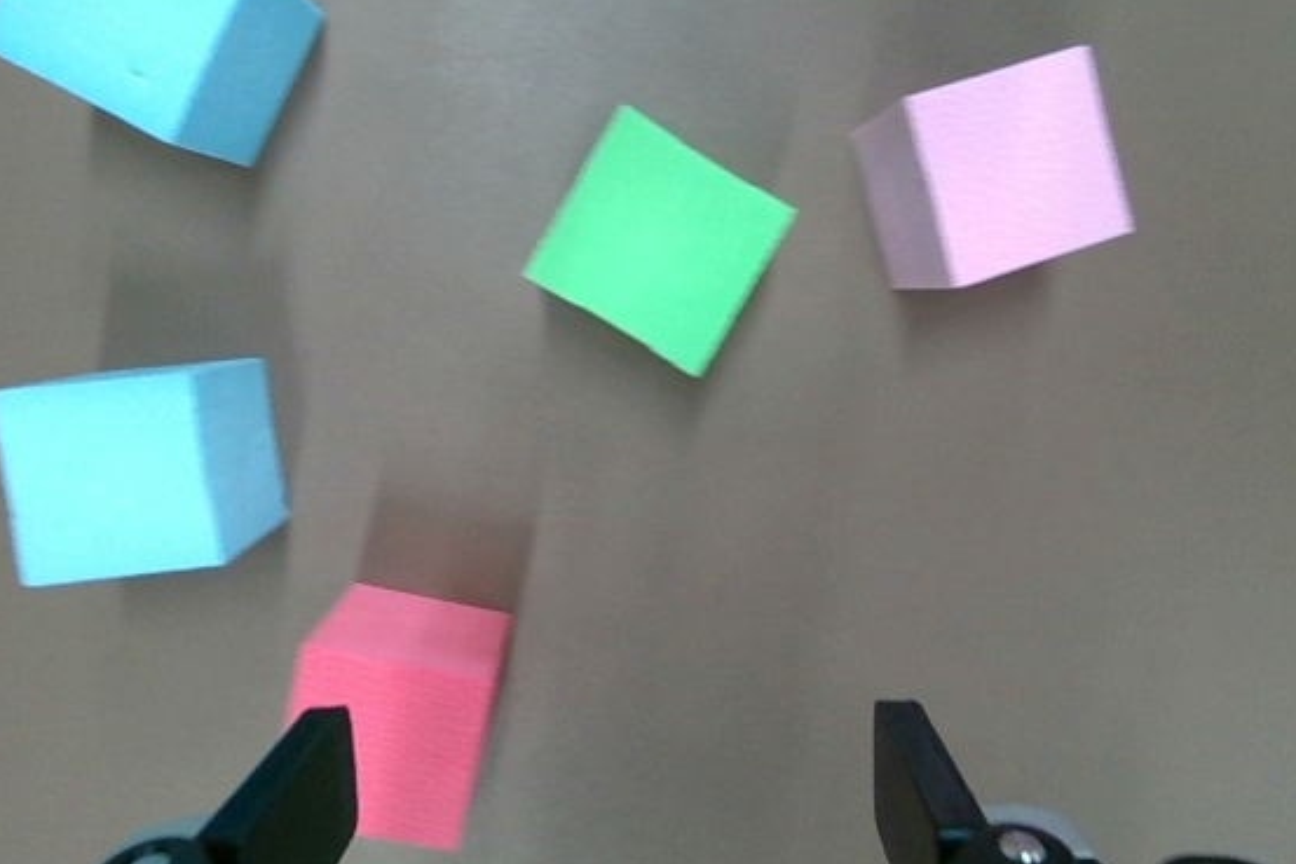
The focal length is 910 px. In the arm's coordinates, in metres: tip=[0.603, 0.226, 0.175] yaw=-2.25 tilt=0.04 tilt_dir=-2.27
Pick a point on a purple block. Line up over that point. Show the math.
Purple block: at (992, 176)
Spot straight below the gripper: (619, 493)
Gap right in the picture ≈ 0.117 m
Gap up in the picture ≈ 0.110 m
Picture right, in the arm's axes = (cos(yaw), sin(yaw)) = (cos(-2.25), sin(-2.25)) = (-0.628, -0.778)
Picture up, in the arm's axes = (-sin(yaw), cos(yaw)) = (0.778, -0.628)
Move = gap right * picture right + gap up * picture up = 0.117 * (-0.628, -0.778) + 0.110 * (0.778, -0.628) = (0.012, -0.160) m
Goal = tip + move = (0.603, 0.226) + (0.012, -0.160) = (0.615, 0.066) m
Distance to move = sqrt(0.012^2 + (-0.160)^2) = 0.160 m
Lined up to begin with (within 0.02 m)? 0.160 >= 0.02, so no
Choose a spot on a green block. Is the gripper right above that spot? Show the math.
Green block: at (659, 244)
Spot straight below the gripper: (619, 493)
Gap right in the picture ≈ 0.015 m
Gap up in the picture ≈ 0.090 m
Picture right, in the arm's axes = (cos(yaw), sin(yaw)) = (cos(-2.25), sin(-2.25)) = (-0.628, -0.778)
Picture up, in the arm's axes = (-sin(yaw), cos(yaw)) = (0.778, -0.628)
Move = gap right * picture right + gap up * picture up = 0.015 * (-0.628, -0.778) + 0.090 * (0.778, -0.628) = (0.061, -0.068) m
Goal = tip + move = (0.603, 0.226) + (0.061, -0.068) = (0.664, 0.158) m
Distance to move = sqrt(0.061^2 + (-0.068)^2) = 0.091 m
Lined up (within 0.02 m)? 0.091 >= 0.02, so no
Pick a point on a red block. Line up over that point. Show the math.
Red block: at (411, 661)
Spot straight below the gripper: (619, 493)
Gap right in the picture ≈ -0.066 m
Gap up in the picture ≈ -0.038 m
Picture right, in the arm's axes = (cos(yaw), sin(yaw)) = (cos(-2.25), sin(-2.25)) = (-0.628, -0.778)
Picture up, in the arm's axes = (-sin(yaw), cos(yaw)) = (0.778, -0.628)
Move = gap right * picture right + gap up * picture up = -0.066 * (-0.628, -0.778) + (-0.038) * (0.778, -0.628) = (0.012, 0.075) m
Goal = tip + move = (0.603, 0.226) + (0.012, 0.075) = (0.615, 0.301) m
Distance to move = sqrt(0.012^2 + 0.075^2) = 0.076 m
Lined up to begin with (within 0.02 m)? 0.076 >= 0.02, so no
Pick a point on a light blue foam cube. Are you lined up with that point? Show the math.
Light blue foam cube: at (134, 5)
Spot straight below the gripper: (619, 493)
Gap right in the picture ≈ -0.135 m
Gap up in the picture ≈ 0.159 m
Picture right, in the arm's axes = (cos(yaw), sin(yaw)) = (cos(-2.25), sin(-2.25)) = (-0.628, -0.778)
Picture up, in the arm's axes = (-sin(yaw), cos(yaw)) = (0.778, -0.628)
Move = gap right * picture right + gap up * picture up = -0.135 * (-0.628, -0.778) + 0.159 * (0.778, -0.628) = (0.208, 0.005) m
Goal = tip + move = (0.603, 0.226) + (0.208, 0.005) = (0.811, 0.231) m
Distance to move = sqrt(0.208^2 + 0.005^2) = 0.208 m
Lined up (within 0.02 m)? 0.208 >= 0.02, so no
